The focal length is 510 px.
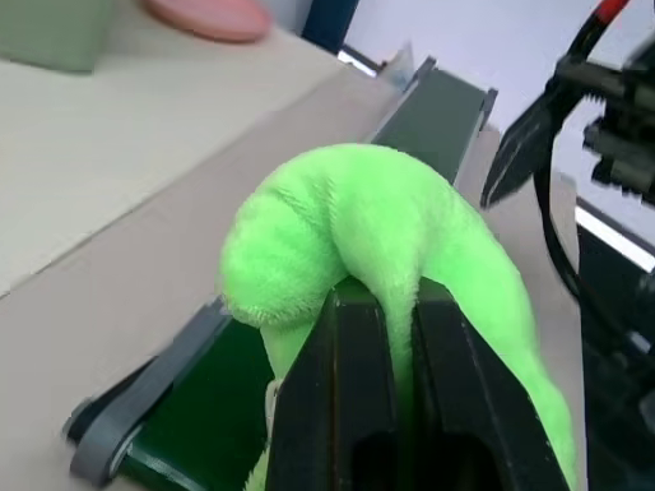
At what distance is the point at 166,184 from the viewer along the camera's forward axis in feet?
1.399

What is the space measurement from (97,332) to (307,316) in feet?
0.799

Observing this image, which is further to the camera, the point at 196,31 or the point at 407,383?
the point at 196,31

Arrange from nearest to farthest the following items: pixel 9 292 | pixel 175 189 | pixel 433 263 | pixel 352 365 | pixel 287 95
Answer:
pixel 352 365, pixel 433 263, pixel 9 292, pixel 175 189, pixel 287 95

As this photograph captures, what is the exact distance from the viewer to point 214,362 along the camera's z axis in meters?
0.233

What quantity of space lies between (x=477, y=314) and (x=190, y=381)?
160mm

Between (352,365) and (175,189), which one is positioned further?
(175,189)

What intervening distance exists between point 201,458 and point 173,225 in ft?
0.750

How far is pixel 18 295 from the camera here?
30.1 cm

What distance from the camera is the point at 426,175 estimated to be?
10.3cm

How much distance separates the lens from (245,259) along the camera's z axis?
9.3cm

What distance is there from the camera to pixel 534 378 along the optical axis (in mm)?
95

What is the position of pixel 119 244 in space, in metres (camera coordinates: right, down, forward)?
(-0.148, -0.001, 0.358)

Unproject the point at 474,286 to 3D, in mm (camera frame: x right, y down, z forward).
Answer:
(30, 8, 101)

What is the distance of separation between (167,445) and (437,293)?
156mm

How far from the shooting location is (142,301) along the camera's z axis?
32.7 cm

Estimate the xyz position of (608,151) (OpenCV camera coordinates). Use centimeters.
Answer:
(12.4, -4.2, 21.9)

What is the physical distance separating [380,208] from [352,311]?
0.020m

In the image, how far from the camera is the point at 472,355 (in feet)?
0.224

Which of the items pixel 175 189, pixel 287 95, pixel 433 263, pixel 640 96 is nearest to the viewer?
pixel 433 263

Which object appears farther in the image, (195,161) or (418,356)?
(195,161)

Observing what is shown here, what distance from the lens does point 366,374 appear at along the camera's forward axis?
0.066 metres

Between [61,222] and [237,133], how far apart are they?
218mm
